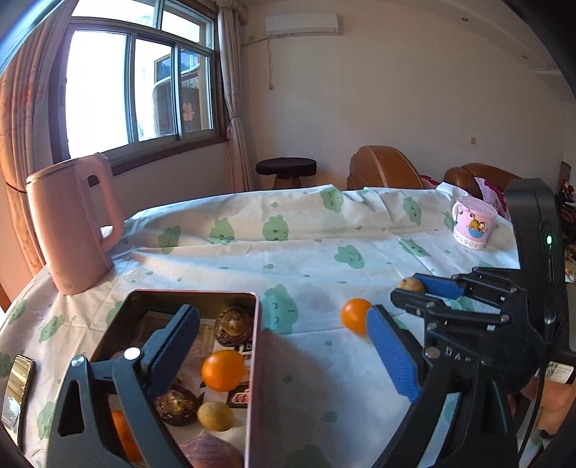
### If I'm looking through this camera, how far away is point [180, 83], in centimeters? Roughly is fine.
Its depth is about 127 cm.

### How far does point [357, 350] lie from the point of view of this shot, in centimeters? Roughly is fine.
Point [357, 350] sits about 18 cm away.

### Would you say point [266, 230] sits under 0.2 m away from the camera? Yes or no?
No.

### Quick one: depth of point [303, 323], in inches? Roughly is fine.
The depth is 9 in.

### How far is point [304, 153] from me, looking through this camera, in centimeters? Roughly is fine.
Depth: 231 cm.

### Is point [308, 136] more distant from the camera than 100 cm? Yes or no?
Yes.

